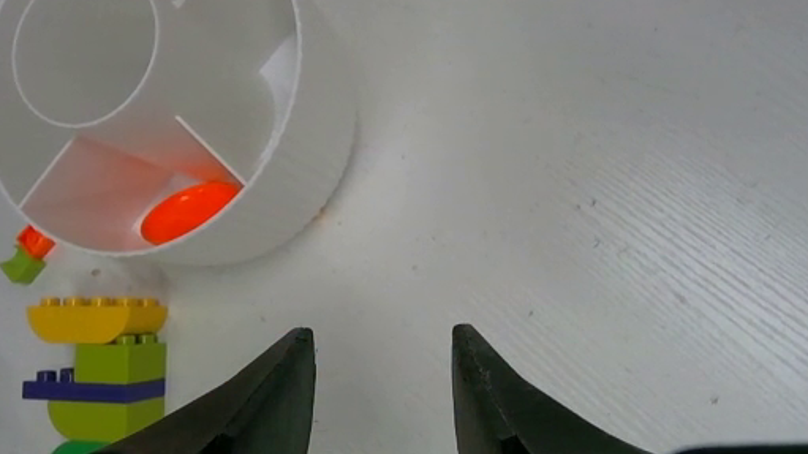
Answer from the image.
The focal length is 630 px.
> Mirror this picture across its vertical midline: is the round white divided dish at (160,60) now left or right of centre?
Right.
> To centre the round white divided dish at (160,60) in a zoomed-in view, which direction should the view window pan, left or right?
Left.
